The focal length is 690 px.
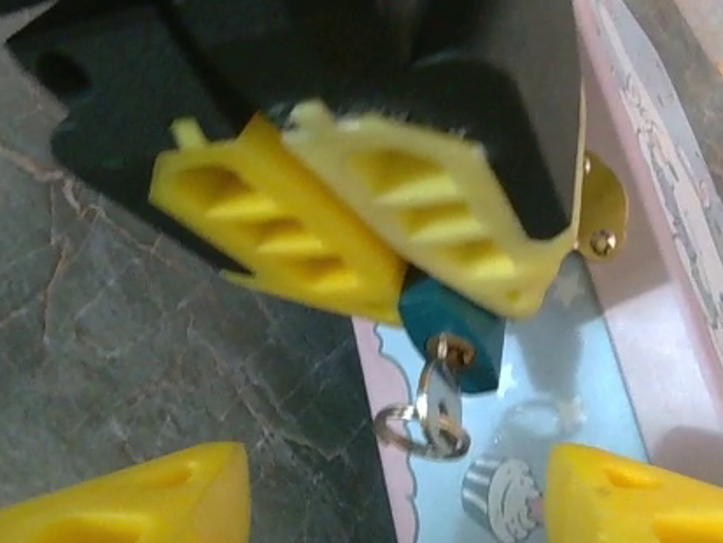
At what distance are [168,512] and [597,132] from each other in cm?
10.8

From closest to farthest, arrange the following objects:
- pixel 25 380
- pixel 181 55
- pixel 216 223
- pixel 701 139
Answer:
pixel 181 55
pixel 216 223
pixel 25 380
pixel 701 139

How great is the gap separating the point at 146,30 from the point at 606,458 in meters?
0.07

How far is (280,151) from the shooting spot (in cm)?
7.7

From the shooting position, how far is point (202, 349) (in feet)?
0.61

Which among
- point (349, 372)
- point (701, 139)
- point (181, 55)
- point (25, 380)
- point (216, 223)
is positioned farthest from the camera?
point (701, 139)

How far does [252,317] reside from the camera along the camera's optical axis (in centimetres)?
19.8

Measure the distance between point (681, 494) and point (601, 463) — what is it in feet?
0.03

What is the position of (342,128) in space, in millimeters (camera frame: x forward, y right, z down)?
(66, -2, -14)

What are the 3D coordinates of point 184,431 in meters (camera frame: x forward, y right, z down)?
(0.176, -0.044, 0.040)

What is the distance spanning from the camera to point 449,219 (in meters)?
0.08

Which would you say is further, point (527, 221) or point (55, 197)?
point (55, 197)

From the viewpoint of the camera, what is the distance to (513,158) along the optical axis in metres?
0.07

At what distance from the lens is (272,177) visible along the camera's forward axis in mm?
77

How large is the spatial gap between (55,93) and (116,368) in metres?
0.11

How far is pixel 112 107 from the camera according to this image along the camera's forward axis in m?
0.07

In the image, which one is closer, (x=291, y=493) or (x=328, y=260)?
(x=328, y=260)

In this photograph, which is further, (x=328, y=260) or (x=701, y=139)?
(x=701, y=139)

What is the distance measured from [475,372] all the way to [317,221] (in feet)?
0.13

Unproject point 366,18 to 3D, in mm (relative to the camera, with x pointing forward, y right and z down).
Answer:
(53, 0, -20)

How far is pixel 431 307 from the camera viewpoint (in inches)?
4.05

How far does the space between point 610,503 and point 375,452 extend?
5.29 inches

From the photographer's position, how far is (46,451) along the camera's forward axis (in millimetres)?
158
